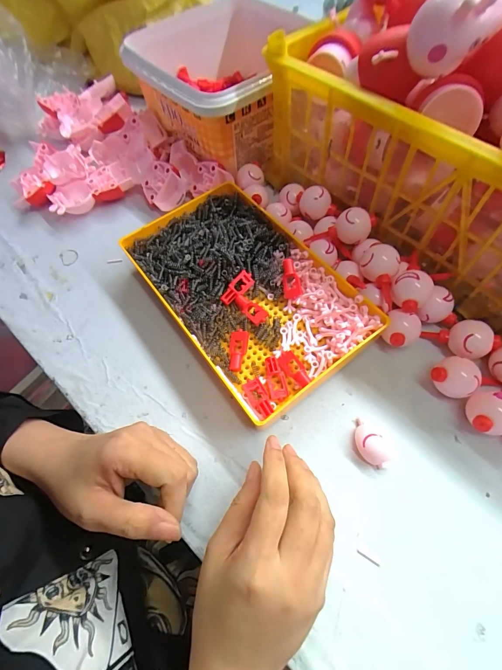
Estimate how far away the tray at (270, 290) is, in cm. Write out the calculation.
Edge pixels: (191, 200), (326, 378)
Physical size ≈ 22.7 cm
Size in pixels = √((326 - 191)² + (378 - 200)²) = 223 px
Focal length ≈ 320 px
Depth = focal length × physical size / size in pixels = 320 × 22.7 / 223 = 32.6 cm
